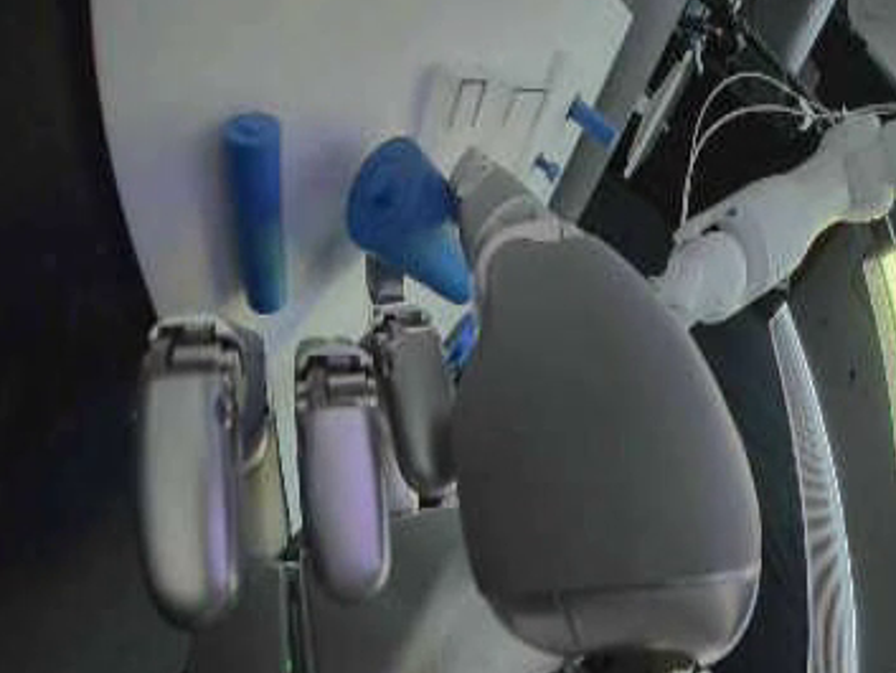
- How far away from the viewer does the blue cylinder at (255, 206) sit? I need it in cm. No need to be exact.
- 7 centimeters
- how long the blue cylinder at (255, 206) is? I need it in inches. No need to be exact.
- 2 inches
